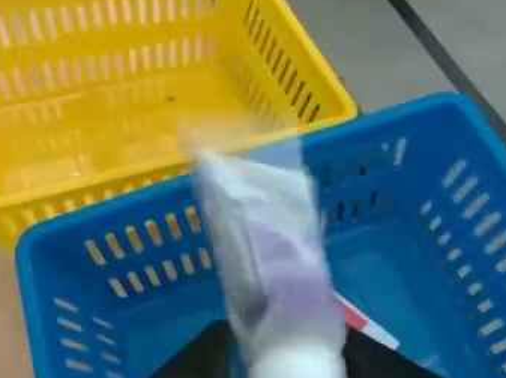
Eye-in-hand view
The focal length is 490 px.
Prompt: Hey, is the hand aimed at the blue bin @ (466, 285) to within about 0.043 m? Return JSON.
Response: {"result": false}

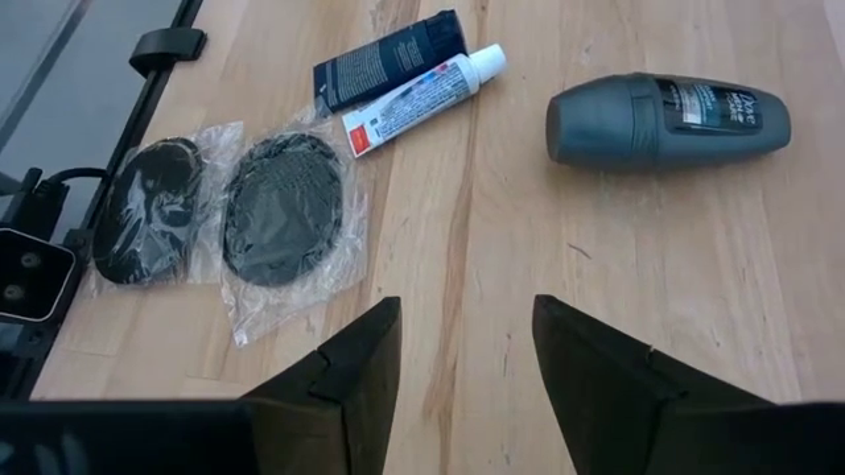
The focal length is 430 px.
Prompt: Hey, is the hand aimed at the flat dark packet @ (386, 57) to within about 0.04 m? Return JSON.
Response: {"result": false}

